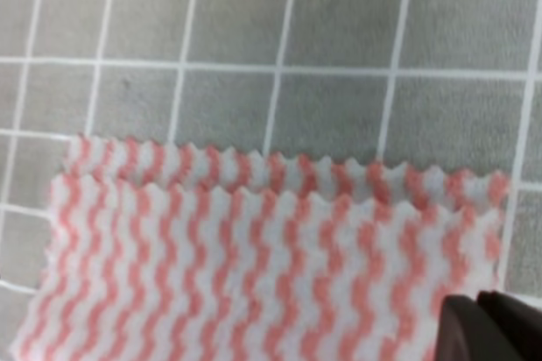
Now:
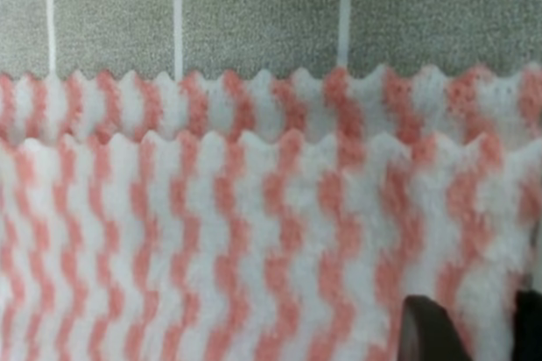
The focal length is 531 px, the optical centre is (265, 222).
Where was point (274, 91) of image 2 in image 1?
[332, 170]
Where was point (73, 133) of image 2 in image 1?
[181, 183]
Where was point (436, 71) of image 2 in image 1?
[439, 170]
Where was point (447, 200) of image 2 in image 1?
[441, 246]
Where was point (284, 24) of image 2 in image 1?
[343, 131]
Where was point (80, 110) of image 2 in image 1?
[189, 168]
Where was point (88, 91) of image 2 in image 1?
[197, 156]
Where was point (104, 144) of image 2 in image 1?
[206, 192]
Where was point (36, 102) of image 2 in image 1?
[155, 159]
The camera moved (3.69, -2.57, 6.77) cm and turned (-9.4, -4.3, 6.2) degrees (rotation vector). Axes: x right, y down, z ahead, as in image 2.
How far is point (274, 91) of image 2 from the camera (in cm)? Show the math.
Same point in image 1: (332, 170)
Lens distortion: small
With the camera's turn undone = (332, 170) rotated by (9.4, 4.3, -6.2) degrees = (365, 69)
Disparity in x = 365 − 274 = 91 px
Pixels from centre = 365 − 265 = 100 px
Depth = (focal length × move right − pixels from centre × move ahead) ÷ disparity = (531 × 3.69 − 100 × 6.77) ÷ 91 = (1959.39 − 677) ÷ 91 = 1282.39 ÷ 91 = 14.1 cm
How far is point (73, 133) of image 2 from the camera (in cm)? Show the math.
Same point in image 1: (181, 183)
Lens distortion: small
With the camera's turn undone = (181, 183) rotated by (9.4, 4.3, -6.2) degrees = (211, 102)
Disparity in x = 211 − 73 = 138 px
Pixels from centre = 211 − 265 = -54 px
Depth = (focal length × move right − pixels from centre × move ahead) ÷ disparity = (531 × 3.69 − (-54) × 6.77) ÷ 138 = (1959.39 − (-365.58)) ÷ 138 = 2324.97 ÷ 138 = 16.8 cm
